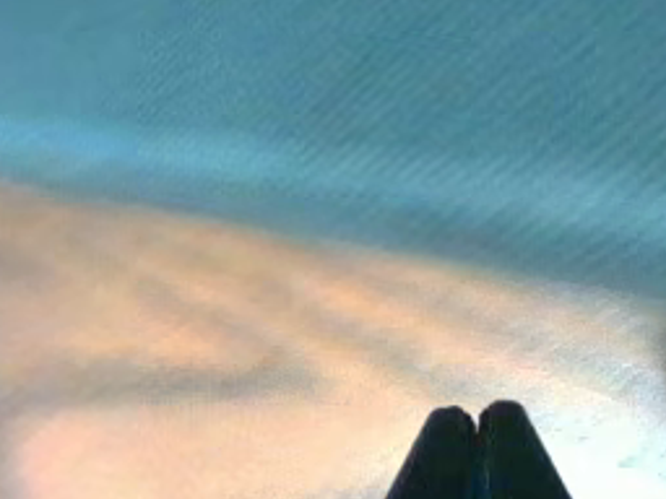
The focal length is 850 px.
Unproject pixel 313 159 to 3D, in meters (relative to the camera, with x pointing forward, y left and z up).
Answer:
(0.066, 0.001, 0.007)

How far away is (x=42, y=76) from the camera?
0.091 m

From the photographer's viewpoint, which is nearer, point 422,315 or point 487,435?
point 487,435

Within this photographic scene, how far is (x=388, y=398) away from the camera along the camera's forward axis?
0.157 metres

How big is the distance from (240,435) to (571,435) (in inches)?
2.82

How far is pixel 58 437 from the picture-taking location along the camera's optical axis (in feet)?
0.703

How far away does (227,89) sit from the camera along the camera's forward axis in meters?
0.073

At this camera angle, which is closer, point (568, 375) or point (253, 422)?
point (568, 375)

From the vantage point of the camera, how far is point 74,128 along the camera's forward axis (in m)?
0.086

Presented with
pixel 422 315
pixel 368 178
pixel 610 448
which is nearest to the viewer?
pixel 368 178

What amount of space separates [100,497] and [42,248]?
0.219 feet

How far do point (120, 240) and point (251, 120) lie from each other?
148 millimetres

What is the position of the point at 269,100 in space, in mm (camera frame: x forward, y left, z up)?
(70, 5, 12)

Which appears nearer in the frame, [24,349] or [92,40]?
[92,40]

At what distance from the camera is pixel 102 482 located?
20.3 centimetres

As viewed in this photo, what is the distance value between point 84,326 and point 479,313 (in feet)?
0.354

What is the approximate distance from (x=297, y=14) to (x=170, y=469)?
0.460 ft

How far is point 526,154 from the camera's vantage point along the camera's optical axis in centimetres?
5.4

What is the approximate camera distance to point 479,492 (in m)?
0.076

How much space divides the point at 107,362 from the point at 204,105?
144 mm

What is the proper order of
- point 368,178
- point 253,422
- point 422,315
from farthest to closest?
point 253,422
point 422,315
point 368,178

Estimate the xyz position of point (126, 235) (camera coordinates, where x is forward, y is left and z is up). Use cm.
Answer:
(21.1, 4.8, 0.4)

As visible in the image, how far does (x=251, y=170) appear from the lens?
0.071m
